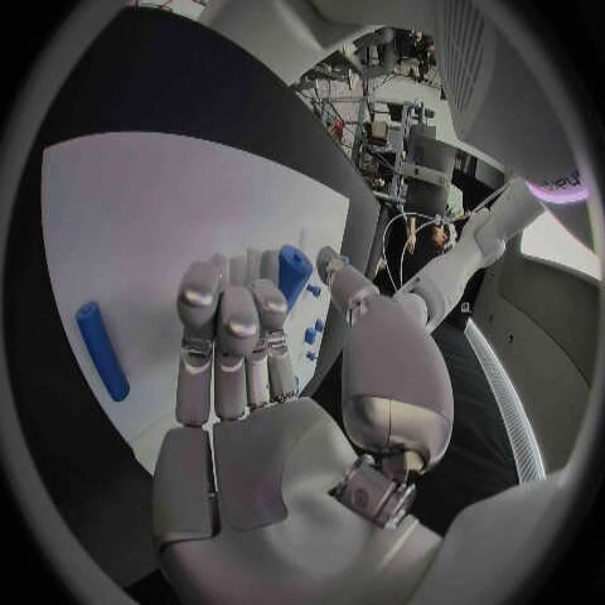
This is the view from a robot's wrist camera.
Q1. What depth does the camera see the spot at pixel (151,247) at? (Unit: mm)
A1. Roughly 79 millimeters.

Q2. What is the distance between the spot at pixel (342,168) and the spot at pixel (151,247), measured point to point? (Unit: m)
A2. Roughly 0.282 meters.

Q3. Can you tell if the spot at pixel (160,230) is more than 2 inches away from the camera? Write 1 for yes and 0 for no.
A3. 1

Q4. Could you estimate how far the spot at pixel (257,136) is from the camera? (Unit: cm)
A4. Roughly 11.4 centimeters.

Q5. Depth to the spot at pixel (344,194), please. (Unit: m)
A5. Roughly 0.286 meters.

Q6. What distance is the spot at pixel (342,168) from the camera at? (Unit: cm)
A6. Roughly 24.8 centimeters.

